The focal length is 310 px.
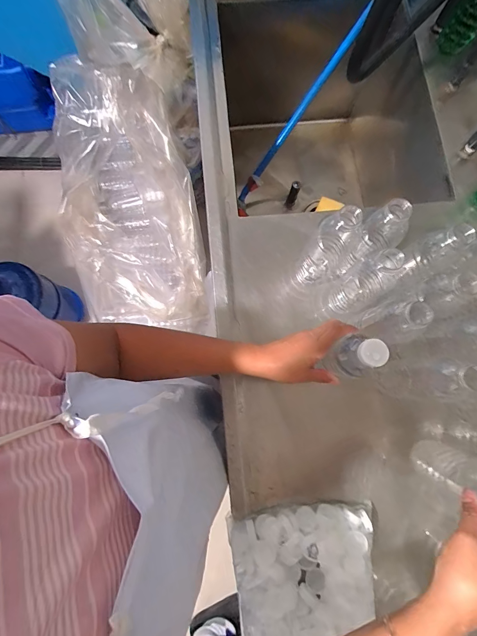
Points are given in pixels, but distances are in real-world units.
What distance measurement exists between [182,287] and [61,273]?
1199mm

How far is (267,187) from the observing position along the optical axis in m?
1.077

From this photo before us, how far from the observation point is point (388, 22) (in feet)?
2.328

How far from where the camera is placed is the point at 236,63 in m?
1.008

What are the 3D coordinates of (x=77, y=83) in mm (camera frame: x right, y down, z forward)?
(-401, -584, 768)

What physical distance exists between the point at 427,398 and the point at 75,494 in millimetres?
576

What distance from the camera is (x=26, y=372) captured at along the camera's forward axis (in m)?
0.229

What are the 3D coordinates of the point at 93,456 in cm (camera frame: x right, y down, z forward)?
(-11.1, 10.6, 23.6)

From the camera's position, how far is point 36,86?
144.2 cm

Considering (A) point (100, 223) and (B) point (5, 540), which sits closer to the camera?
(B) point (5, 540)

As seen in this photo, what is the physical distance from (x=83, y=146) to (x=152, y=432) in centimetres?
74.4

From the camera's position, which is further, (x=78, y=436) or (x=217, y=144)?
(x=217, y=144)

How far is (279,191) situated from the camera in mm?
1094

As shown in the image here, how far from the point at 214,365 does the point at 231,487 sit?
21.9 centimetres

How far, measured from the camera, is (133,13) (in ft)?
3.146

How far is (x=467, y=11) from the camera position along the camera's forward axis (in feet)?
1.961

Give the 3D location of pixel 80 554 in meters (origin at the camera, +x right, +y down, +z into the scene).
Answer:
(-0.103, 0.153, 0.200)

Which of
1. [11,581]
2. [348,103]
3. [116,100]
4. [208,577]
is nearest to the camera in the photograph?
[11,581]

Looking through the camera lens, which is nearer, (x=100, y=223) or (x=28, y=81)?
(x=100, y=223)

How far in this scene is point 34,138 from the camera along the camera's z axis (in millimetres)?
1634

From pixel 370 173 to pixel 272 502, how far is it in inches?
36.69

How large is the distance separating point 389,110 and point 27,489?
106.3cm

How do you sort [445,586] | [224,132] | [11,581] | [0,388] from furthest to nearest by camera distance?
[224,132]
[445,586]
[0,388]
[11,581]
